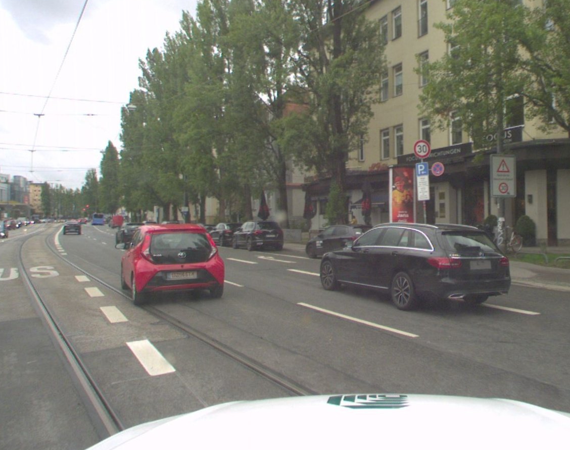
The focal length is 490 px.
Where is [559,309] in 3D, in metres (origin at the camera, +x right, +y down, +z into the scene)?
(4.69, 1.44, 7.78)

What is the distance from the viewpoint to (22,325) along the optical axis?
7825 mm

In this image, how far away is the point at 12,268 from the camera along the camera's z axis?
1758 cm

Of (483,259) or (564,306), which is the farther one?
(564,306)

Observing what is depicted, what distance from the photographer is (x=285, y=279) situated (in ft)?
42.1

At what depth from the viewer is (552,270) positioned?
41.1ft

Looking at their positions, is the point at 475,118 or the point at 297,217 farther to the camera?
the point at 297,217

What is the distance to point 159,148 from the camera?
6726 cm

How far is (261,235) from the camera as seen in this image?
2641 centimetres

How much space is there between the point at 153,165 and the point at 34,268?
58.8 meters

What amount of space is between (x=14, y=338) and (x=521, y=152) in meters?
20.0

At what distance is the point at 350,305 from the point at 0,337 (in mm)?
5032

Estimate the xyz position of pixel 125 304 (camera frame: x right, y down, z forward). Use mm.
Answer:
(-2754, 1388, 9360)

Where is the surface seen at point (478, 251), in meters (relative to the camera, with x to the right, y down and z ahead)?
(3.02, 0.40, 7.22)

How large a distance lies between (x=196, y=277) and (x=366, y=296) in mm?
3214

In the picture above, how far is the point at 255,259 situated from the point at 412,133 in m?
17.2

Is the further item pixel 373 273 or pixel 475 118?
pixel 475 118

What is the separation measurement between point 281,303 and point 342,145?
65.8 ft

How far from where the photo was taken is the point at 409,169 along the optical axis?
77.2 feet

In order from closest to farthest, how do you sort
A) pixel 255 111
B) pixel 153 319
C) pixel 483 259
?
pixel 483 259, pixel 153 319, pixel 255 111

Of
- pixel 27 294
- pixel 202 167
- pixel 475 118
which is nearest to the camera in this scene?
pixel 27 294

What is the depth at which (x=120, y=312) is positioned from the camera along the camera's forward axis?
853cm

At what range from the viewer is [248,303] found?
901 cm
